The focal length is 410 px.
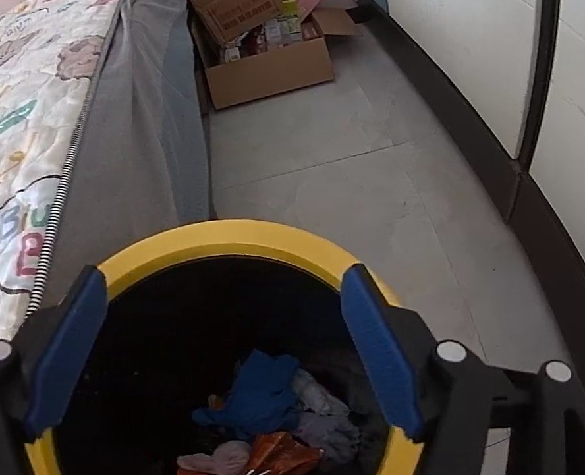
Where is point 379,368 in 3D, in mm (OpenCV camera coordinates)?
(21, 32, 93)

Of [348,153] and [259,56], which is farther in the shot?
[259,56]

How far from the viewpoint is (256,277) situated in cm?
31.8

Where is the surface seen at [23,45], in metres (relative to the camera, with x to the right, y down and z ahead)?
(-0.673, -0.468, 0.767)

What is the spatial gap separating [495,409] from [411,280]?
2.627 ft

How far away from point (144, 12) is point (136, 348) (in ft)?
2.417

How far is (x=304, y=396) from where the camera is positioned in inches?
16.57

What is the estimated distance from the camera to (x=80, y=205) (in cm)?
36.7

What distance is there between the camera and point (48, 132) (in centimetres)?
40.4

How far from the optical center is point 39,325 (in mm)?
80

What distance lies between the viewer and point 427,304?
80.5cm

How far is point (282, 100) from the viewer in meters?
1.320

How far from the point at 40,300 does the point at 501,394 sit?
314 mm

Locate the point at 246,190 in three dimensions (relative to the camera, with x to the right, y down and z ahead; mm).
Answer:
(-127, -130, 1103)

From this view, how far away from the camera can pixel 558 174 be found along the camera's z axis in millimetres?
578

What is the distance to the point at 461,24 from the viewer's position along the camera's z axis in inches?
28.62

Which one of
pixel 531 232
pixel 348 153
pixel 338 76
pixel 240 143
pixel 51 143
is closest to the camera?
pixel 51 143

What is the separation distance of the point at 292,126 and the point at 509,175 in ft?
2.284

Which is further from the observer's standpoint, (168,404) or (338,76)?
(338,76)

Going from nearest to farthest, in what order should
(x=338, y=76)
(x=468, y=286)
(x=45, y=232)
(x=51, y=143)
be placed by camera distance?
(x=45, y=232) → (x=51, y=143) → (x=468, y=286) → (x=338, y=76)

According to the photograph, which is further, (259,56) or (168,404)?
(259,56)

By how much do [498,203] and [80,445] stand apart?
2.930 feet

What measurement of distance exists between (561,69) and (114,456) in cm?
72.9
